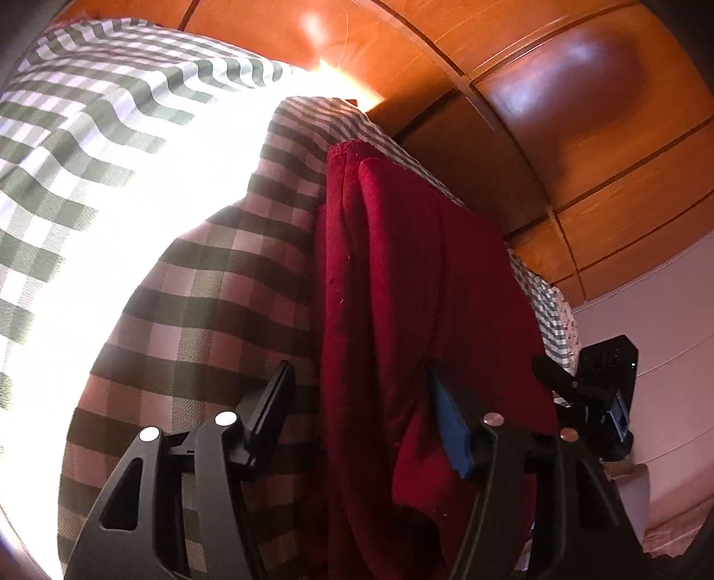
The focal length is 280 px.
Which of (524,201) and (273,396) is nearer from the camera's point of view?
(273,396)

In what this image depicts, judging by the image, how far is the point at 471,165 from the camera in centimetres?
42.6

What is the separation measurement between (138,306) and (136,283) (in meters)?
0.012

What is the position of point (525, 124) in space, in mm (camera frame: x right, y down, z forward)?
(286, -287, 331)

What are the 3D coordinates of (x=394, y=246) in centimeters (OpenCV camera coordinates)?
(2.0, -2.5, 13.7)

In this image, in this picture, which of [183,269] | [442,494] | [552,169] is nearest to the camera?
[442,494]

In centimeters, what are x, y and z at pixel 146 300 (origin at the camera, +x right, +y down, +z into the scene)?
(-9.9, 0.3, 10.2)

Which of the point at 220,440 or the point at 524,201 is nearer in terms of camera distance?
the point at 220,440

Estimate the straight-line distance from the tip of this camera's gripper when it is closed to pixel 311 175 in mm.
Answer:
152

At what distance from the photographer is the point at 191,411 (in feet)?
0.305

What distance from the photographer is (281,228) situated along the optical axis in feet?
0.532

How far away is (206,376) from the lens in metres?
0.103

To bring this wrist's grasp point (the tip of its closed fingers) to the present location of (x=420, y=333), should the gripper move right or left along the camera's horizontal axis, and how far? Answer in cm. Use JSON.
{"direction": "right", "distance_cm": 3.1}

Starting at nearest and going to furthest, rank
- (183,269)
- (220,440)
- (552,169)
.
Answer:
(220,440), (183,269), (552,169)

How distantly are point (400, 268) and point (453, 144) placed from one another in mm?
384

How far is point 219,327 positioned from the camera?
4.48 inches

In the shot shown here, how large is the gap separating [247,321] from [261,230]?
0.058m

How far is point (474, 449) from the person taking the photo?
68 mm

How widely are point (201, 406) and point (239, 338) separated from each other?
37mm

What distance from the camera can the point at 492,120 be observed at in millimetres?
344

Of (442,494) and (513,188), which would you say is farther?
(513,188)

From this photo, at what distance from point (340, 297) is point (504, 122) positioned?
1.428ft

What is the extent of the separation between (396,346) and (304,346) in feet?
0.171

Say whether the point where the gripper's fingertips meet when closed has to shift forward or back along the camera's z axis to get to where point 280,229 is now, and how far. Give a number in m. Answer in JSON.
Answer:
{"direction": "forward", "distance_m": 0.031}

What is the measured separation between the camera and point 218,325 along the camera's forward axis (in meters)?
0.114

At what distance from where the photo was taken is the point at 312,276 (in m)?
0.165

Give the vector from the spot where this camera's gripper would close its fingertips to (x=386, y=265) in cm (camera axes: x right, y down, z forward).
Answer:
(1.5, -4.9, 0.2)
